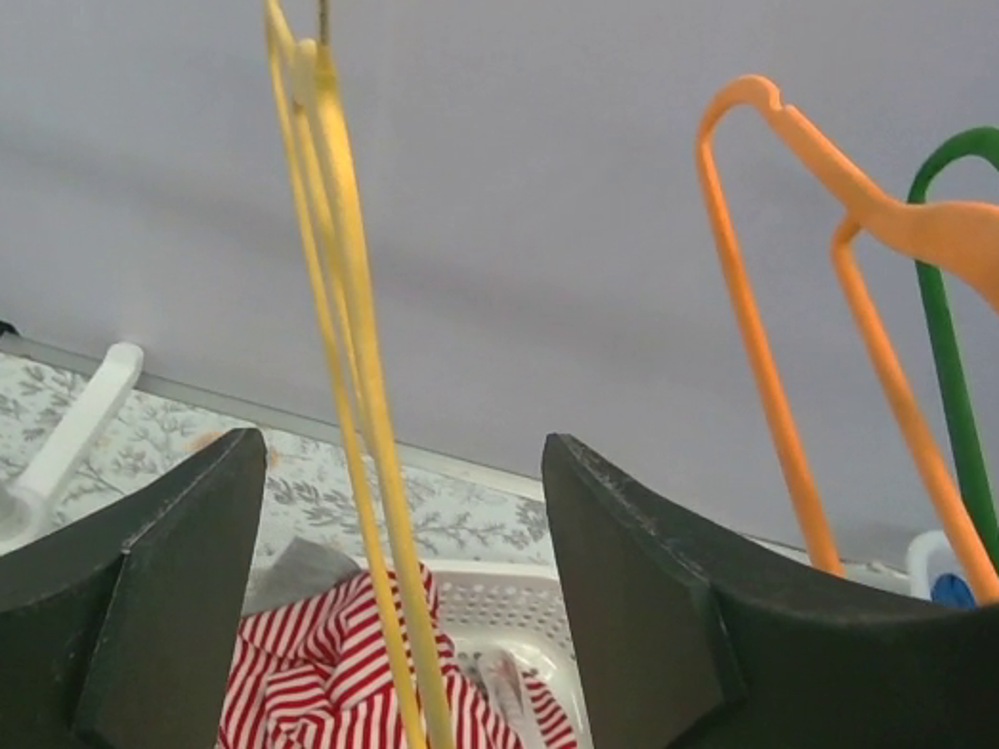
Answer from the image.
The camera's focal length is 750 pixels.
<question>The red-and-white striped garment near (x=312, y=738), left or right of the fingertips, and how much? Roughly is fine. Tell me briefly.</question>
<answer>2 inches left, roughly.</answer>
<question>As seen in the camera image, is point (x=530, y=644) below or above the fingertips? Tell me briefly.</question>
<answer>Point (x=530, y=644) appears below the fingertips in the camera image.</answer>
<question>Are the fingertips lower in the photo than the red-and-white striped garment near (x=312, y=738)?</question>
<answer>No.</answer>
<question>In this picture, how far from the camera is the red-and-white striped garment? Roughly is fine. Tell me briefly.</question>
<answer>Roughly 17 inches from the viewpoint.</answer>
